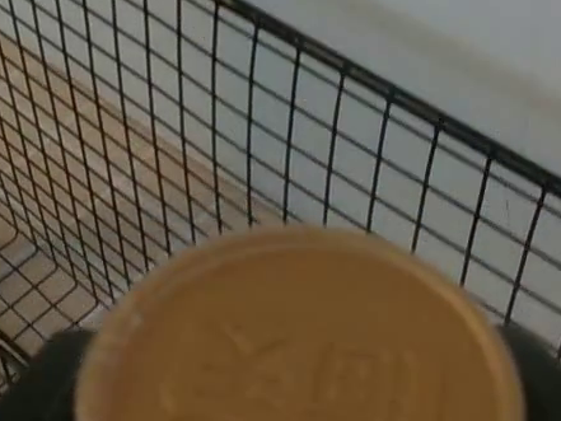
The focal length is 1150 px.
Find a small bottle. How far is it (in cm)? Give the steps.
Position in the image: (302, 397)
Edge pixels: (78, 385), (519, 385)
Apparent size = 519 − 78 = 441 px
Actual size ≈ 3.3 cm
Depth = focal length × actual size ÷ apparent size = 1150 × 3.3 ÷ 441 = 8.6 cm
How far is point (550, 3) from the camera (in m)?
0.343
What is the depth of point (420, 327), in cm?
9.1
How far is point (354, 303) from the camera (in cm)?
9.3
